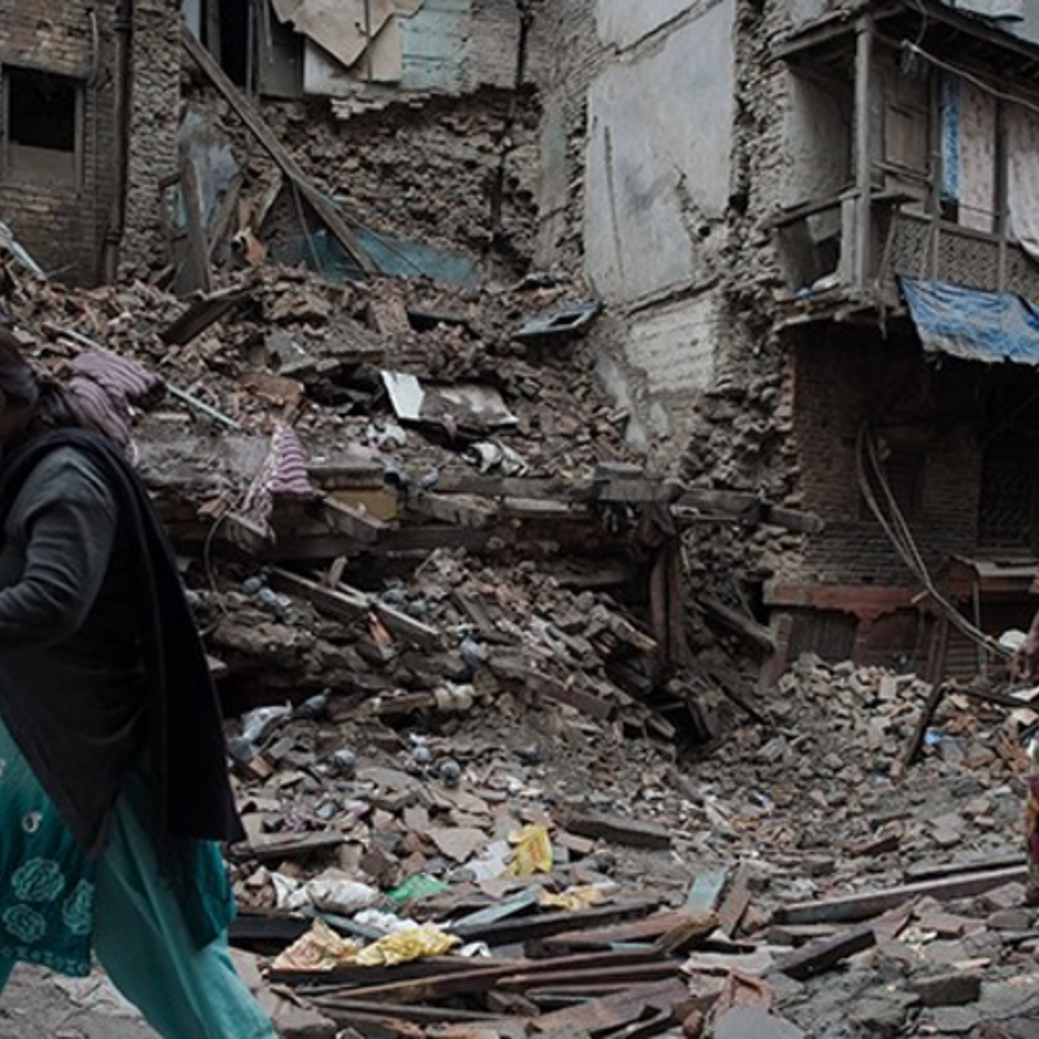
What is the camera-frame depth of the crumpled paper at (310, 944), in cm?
411.7
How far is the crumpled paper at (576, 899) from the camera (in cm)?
508.6
